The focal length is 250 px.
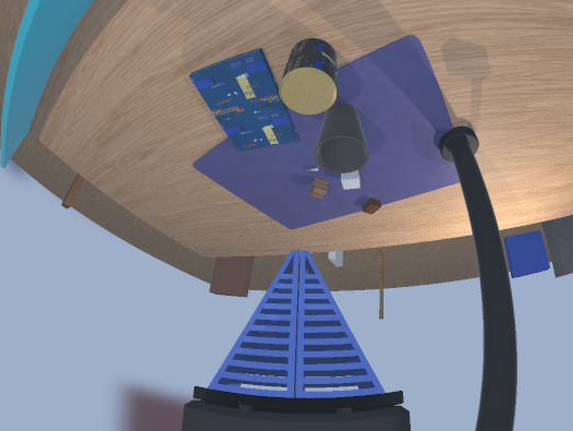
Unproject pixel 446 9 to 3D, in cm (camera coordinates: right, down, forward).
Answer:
(21.8, -28.8, 21.5)

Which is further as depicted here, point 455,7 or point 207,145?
point 207,145

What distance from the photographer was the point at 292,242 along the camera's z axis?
0.998 metres

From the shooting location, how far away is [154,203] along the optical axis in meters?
0.870

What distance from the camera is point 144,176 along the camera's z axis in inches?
28.05

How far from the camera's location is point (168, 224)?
1026mm

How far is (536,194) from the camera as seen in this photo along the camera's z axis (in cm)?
50.2

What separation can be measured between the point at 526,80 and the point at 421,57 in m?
0.226

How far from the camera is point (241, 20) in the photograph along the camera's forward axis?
29.4 centimetres

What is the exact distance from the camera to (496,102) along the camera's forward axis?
31.7 centimetres

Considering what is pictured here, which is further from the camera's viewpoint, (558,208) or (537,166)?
(558,208)

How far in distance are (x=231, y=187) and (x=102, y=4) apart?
1.834ft

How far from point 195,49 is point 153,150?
33.8 centimetres

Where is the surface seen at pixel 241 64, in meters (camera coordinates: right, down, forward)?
(-0.078, -0.242, 0.354)

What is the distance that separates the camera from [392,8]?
241 millimetres

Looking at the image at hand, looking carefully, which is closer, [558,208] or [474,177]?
[474,177]

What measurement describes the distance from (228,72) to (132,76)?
0.222 m
